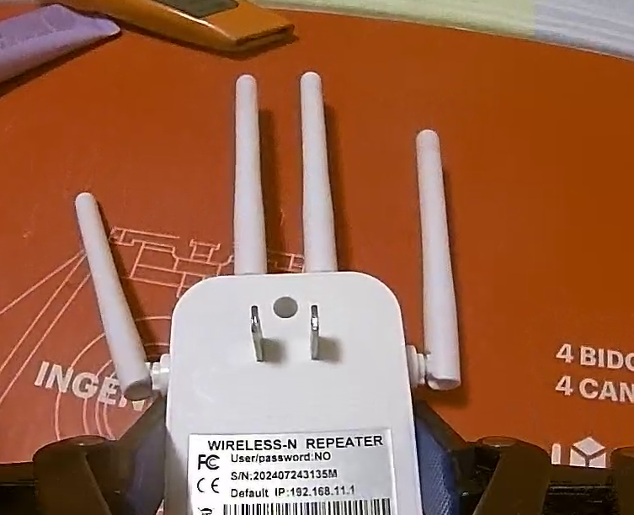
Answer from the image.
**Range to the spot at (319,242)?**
18.8cm

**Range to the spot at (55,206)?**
21.5cm

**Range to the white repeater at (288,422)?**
12.3cm

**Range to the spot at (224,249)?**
20.4cm

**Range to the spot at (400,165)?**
22.1cm

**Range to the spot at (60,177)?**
22.2cm

